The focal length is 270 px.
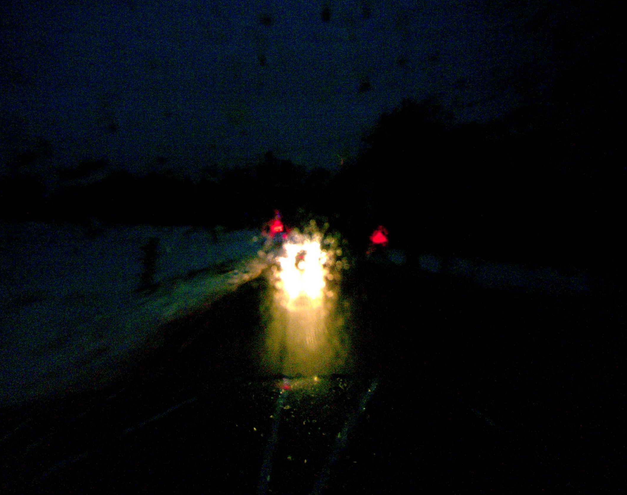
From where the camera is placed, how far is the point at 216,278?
976 cm

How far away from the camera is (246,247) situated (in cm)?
2746

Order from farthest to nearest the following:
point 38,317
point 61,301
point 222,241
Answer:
1. point 222,241
2. point 61,301
3. point 38,317

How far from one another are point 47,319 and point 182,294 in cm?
283

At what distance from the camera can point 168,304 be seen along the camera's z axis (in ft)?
20.4

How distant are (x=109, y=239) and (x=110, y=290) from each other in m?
22.0

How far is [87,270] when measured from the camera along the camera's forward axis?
10.1m

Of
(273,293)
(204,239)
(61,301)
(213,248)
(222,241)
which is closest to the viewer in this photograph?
(61,301)

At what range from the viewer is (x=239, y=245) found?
29309 mm

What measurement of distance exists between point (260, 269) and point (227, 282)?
4.46 m

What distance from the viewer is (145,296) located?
6577 millimetres

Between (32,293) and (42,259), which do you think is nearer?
(32,293)

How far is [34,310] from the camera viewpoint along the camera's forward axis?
5217 mm

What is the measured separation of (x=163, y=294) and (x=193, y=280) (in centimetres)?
202

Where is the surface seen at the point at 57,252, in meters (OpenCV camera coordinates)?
(-15.25, 0.32, 14.59)

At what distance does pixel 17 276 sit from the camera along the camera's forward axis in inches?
315

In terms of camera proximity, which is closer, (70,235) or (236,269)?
(236,269)

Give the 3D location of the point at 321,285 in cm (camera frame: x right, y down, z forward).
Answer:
(23, 145, 1030)

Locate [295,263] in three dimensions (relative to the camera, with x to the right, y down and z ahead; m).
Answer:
(-1.39, 1.14, 19.09)

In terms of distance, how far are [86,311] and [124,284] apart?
2918 millimetres

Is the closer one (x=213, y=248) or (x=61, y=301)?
(x=61, y=301)

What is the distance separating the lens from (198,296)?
23.7 ft

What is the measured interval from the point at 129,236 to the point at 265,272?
24.7m
